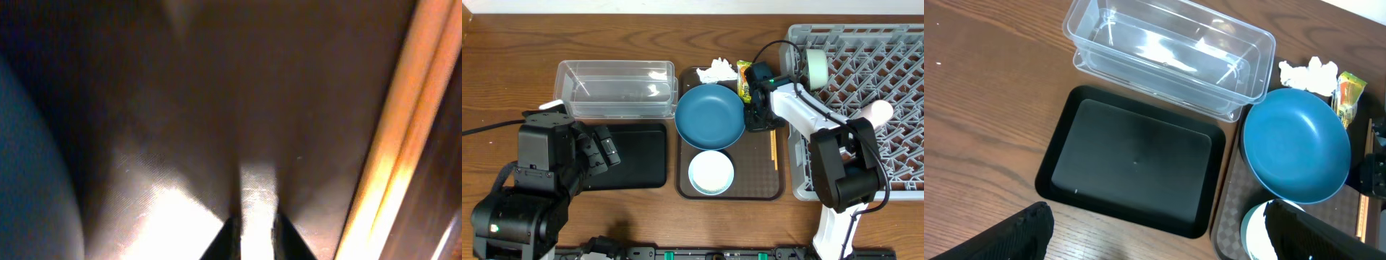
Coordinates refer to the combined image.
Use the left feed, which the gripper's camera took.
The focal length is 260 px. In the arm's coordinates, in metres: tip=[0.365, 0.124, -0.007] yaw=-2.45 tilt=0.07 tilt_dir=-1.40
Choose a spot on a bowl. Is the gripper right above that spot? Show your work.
Bowl: at (32, 160)
Going straight down, the gripper lands at: (251, 234)
Error right in the picture ≈ -0.058 m
Error up in the picture ≈ 0.039 m
Picture right, in the arm's axes = (cos(yaw), sin(yaw)) = (cos(-2.45), sin(-2.45)) = (-0.770, -0.638)
Picture up, in the arm's axes = (-sin(yaw), cos(yaw)) = (0.638, -0.770)
Move = error right · picture right + error up · picture up = -0.058 · (-0.770, -0.638) + 0.039 · (0.638, -0.770) = (0.070, 0.007) m
New position = tip + move = (0.365, 0.124) + (0.070, 0.007) = (0.435, 0.131) m
Distance to move = √(0.070² + 0.007²) = 0.070 m
Lined up (within 0.02 m)? 0.070 ≥ 0.02, so no
